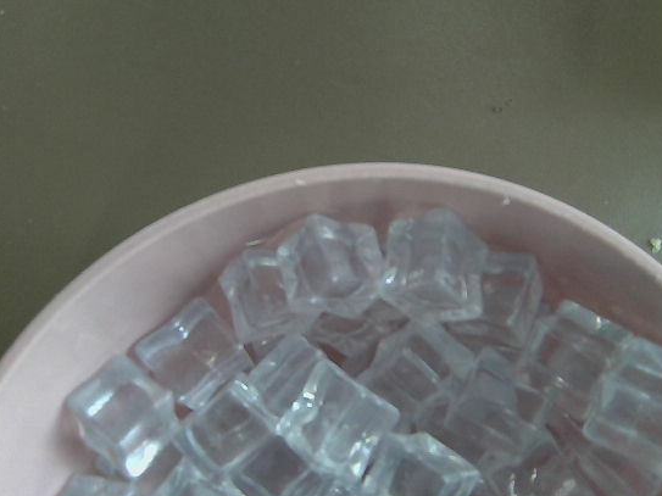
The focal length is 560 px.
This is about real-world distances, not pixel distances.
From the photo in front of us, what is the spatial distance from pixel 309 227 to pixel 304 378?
0.045 m

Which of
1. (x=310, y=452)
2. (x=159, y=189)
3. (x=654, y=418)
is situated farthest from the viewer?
(x=159, y=189)

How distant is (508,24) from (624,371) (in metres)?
0.157

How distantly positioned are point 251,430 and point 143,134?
12.7cm

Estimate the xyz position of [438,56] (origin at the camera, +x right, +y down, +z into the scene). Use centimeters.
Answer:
(4.4, -7.9, 23.1)

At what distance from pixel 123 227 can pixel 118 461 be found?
0.318 ft

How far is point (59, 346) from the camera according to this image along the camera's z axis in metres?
0.134

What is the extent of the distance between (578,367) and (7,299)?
205 mm

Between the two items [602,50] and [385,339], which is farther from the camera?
[602,50]

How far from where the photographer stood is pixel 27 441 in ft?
0.467

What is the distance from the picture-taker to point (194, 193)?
8.88 inches

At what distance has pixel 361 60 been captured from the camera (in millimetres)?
231

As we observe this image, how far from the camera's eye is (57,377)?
0.464ft

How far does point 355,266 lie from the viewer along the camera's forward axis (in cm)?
15.3

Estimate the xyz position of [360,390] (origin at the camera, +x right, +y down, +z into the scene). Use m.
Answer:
(0.008, 0.040, 0.158)

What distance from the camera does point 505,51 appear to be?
0.762 feet

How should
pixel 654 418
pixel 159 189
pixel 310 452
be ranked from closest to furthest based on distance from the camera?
pixel 654 418, pixel 310 452, pixel 159 189

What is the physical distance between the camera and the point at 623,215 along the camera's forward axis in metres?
0.228

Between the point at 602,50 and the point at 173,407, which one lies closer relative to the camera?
the point at 173,407

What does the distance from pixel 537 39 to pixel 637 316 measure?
140 millimetres

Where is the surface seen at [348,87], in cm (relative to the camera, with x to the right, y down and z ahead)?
(0.7, -6.6, 23.0)

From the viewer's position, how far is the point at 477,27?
0.763 feet

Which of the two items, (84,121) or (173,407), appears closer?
(173,407)
